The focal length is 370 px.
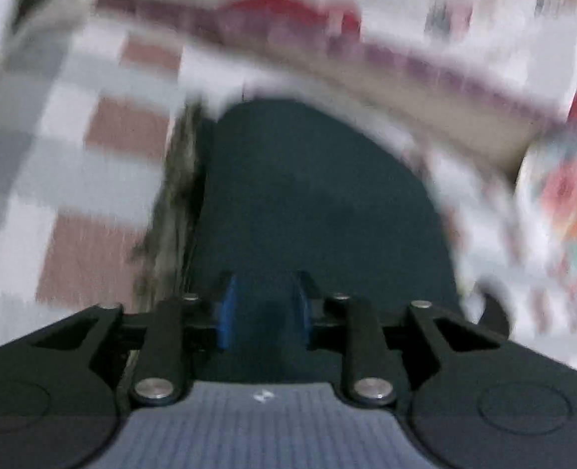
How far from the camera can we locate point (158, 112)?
304mm

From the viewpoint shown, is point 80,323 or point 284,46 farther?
point 284,46

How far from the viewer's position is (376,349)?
7.9 cm

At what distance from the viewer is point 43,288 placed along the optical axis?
182 mm

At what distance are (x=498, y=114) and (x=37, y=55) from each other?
71.5 cm

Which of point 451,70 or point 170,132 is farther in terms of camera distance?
point 451,70

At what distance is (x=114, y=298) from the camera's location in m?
0.204

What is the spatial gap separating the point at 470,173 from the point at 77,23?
0.661 m

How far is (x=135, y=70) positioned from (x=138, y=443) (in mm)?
356

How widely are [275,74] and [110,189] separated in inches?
11.46

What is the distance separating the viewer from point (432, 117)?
0.593 metres

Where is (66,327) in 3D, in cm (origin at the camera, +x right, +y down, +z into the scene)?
(-5.4, 2.4, 7.8)

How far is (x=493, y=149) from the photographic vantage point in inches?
26.44

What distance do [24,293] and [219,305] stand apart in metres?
0.144

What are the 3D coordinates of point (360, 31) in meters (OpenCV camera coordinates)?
(0.103, -0.275, 0.452)

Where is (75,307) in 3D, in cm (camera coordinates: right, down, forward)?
(-12.1, 4.5, 18.8)

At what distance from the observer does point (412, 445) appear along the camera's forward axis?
0.052 metres

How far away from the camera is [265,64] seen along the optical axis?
0.450 meters

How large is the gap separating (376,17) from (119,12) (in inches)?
13.31

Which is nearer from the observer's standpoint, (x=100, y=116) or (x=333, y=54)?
(x=100, y=116)

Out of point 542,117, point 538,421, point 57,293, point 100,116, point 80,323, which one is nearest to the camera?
point 538,421

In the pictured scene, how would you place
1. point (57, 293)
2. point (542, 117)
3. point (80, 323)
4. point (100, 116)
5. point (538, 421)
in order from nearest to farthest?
1. point (538, 421)
2. point (80, 323)
3. point (57, 293)
4. point (100, 116)
5. point (542, 117)

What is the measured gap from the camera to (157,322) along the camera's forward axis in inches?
3.56
